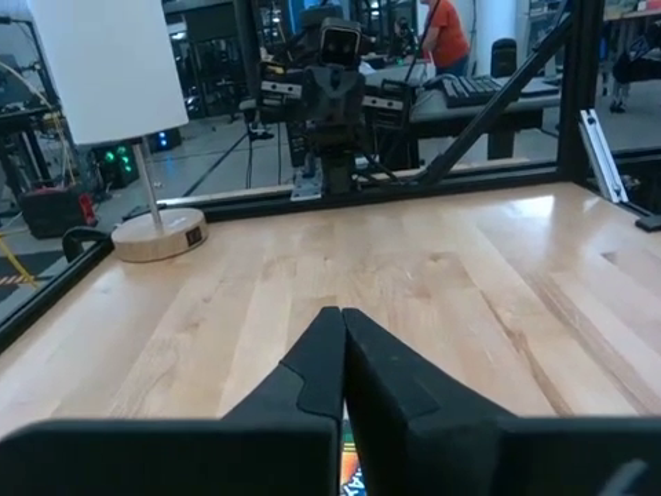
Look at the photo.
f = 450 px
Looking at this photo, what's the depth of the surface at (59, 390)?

I'd estimate 37.0 cm.

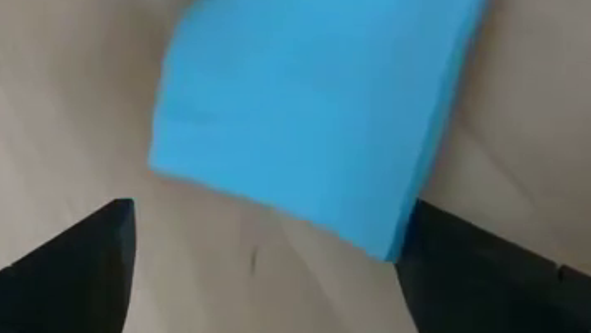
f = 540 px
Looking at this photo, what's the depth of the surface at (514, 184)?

I'd estimate 10.9 cm.

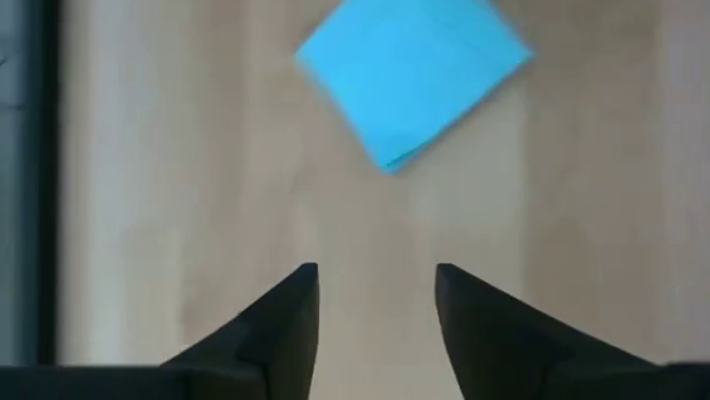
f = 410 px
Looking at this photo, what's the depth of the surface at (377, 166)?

I'd estimate 19.2 cm.

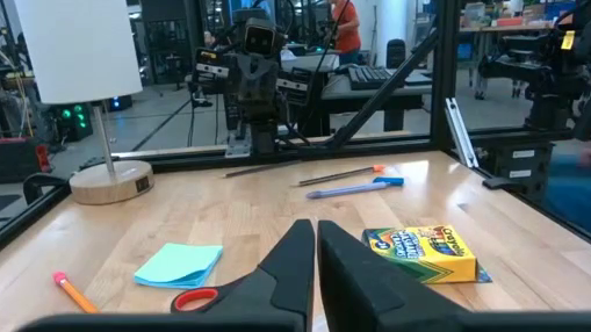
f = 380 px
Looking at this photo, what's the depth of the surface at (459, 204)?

I'd estimate 54.1 cm.

